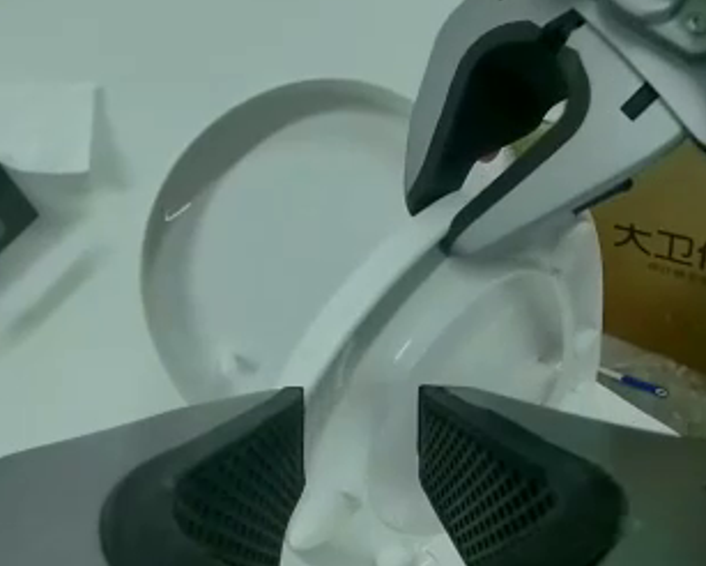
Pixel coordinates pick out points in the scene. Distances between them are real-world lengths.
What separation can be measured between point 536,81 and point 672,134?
0.232 ft

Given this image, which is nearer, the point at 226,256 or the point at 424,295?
the point at 424,295

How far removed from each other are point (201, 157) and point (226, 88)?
18.9cm

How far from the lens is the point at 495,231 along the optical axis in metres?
0.125

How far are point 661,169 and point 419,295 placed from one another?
0.616m

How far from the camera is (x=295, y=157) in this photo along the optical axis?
0.284 metres

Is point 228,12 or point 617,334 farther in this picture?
point 617,334

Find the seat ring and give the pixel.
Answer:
[380, 334]

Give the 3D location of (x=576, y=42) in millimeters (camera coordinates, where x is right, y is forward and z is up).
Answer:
(75, 86, 77)

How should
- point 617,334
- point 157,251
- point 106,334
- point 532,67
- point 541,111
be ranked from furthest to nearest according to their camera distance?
point 617,334 → point 106,334 → point 157,251 → point 541,111 → point 532,67

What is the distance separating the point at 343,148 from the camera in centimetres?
29.8

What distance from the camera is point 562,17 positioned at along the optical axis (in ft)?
0.282

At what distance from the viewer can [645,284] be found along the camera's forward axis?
643 millimetres

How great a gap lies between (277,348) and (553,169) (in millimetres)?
273

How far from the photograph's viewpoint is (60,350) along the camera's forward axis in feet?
1.192

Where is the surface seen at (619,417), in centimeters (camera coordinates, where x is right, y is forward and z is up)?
(36.0, 40.6, -19.8)

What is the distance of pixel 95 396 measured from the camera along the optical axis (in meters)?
0.404

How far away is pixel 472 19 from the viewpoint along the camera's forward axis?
0.111m
